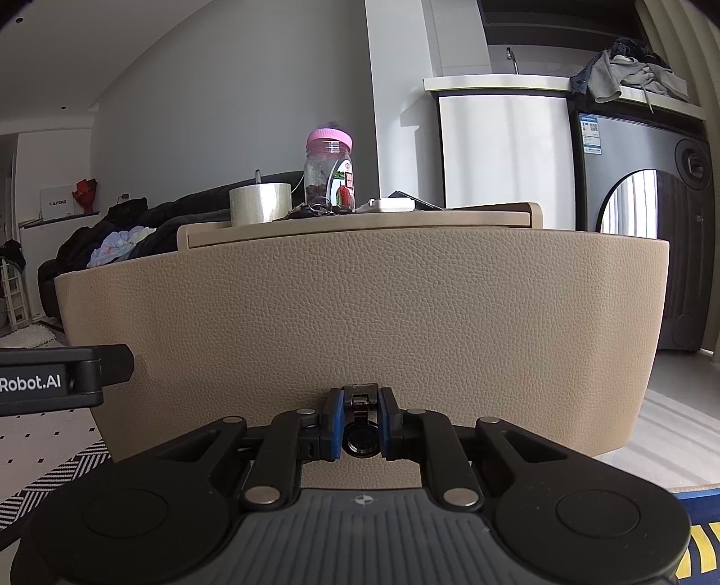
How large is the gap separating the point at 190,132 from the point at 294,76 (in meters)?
1.059

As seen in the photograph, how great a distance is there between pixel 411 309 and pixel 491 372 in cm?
5.0

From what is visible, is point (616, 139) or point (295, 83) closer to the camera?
point (616, 139)

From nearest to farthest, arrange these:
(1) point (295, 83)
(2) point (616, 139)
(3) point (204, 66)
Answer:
(2) point (616, 139) < (1) point (295, 83) < (3) point (204, 66)

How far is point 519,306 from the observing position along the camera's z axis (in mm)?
138

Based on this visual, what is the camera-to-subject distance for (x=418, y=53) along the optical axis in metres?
1.027

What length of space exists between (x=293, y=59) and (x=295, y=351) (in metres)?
2.337

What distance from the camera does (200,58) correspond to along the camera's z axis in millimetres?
1898

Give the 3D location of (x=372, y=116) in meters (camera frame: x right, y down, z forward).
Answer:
(0.070, -1.146, 1.646)

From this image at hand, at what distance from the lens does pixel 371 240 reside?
13.1 centimetres

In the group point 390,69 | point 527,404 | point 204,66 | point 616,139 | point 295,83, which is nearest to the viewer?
point 527,404

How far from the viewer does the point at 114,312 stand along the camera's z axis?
5.63 inches

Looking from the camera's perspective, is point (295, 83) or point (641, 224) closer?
point (641, 224)

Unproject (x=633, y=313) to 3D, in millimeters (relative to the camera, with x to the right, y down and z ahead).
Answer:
(152, -3, 140)

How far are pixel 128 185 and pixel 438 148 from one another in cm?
321.2

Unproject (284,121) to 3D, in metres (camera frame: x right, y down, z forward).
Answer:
(-0.487, -1.271, 1.851)

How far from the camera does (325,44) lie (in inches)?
61.88

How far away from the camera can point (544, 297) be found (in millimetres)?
138

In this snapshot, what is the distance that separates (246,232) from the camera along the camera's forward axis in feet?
1.198

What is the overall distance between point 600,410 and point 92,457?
92.9 cm

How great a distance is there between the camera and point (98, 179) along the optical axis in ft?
9.675

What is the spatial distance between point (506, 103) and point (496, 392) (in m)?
1.152

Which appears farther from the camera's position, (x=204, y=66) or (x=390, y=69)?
(x=204, y=66)
